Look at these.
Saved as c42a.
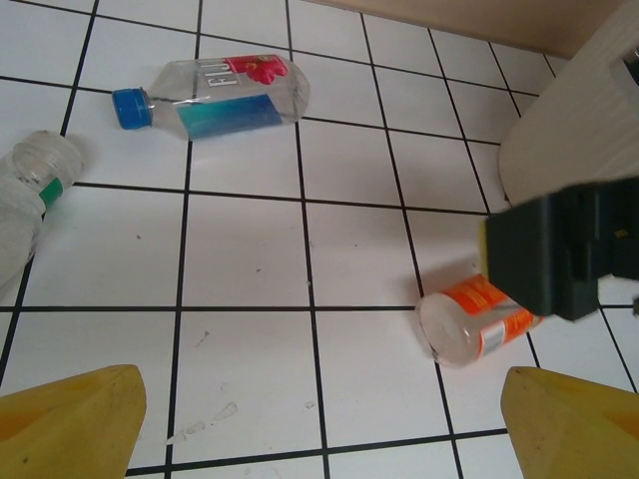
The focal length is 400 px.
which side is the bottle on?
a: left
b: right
a
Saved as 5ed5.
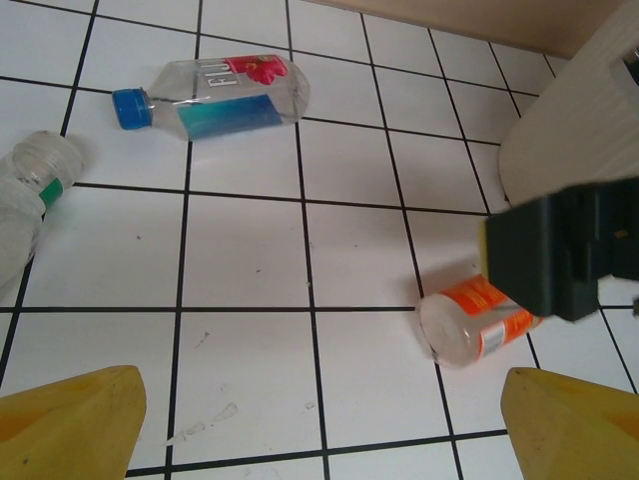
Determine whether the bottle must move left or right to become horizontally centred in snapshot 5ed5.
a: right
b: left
a
